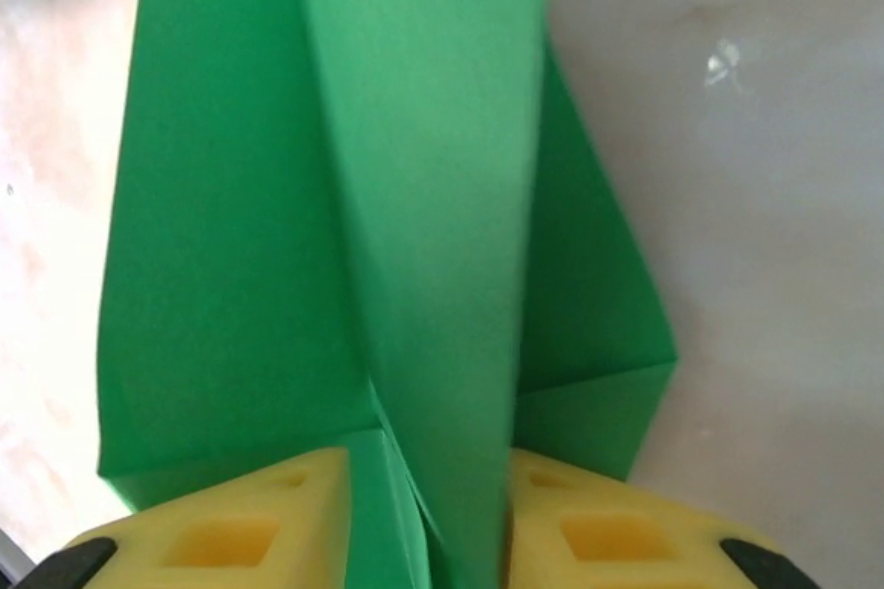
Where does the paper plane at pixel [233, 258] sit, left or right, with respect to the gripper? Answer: Left.
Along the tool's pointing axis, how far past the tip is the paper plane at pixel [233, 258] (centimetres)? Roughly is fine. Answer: 2 centimetres.
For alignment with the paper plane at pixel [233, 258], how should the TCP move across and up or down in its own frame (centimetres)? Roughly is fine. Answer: 3 centimetres left and 3 centimetres up.
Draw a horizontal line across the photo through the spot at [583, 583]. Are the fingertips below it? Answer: No.
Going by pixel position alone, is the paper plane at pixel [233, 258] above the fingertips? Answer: Yes.
